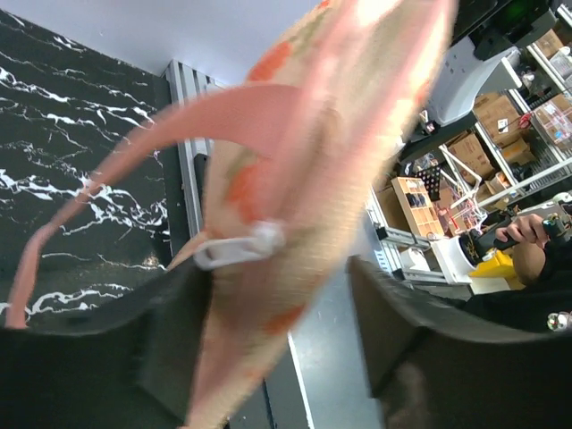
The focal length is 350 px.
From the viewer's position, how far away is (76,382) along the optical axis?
0.06m

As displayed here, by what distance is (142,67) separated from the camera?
2.057 feet

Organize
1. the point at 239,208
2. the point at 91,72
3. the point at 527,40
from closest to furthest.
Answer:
the point at 239,208
the point at 527,40
the point at 91,72

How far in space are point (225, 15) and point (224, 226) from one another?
1.933 feet

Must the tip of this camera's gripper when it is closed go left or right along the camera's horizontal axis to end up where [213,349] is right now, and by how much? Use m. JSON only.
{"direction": "left", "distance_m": 0.025}

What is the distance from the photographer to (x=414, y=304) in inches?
3.61

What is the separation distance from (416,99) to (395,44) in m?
0.02

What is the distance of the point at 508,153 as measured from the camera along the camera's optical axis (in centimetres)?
333.4

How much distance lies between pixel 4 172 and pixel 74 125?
0.11 m

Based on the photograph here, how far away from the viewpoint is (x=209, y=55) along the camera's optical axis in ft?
2.13

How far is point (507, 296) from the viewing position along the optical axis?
0.96 m

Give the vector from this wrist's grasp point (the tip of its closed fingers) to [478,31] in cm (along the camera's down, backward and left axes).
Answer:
(-19.4, -17.5, -18.2)

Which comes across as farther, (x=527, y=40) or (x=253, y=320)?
(x=527, y=40)

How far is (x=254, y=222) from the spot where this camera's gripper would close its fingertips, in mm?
44

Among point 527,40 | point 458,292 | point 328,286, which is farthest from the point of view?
point 458,292

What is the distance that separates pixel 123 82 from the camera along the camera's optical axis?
0.52 m

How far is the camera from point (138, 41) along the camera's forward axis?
0.59 meters

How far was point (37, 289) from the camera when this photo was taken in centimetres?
32.1

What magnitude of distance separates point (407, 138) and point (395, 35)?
0.45 m

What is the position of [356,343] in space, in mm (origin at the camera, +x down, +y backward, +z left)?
(217, -600, -119)

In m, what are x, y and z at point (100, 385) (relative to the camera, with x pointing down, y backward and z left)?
(0.030, -0.061, 0.033)

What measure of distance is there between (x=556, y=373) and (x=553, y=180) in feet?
12.94

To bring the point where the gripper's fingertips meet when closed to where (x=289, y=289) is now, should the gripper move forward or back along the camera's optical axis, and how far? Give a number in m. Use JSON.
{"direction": "back", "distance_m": 0.039}

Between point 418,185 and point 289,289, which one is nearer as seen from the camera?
point 289,289

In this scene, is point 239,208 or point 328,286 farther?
point 328,286

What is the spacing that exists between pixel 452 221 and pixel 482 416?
126.98 inches

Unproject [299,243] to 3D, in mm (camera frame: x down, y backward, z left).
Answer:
(8, -105, -4)
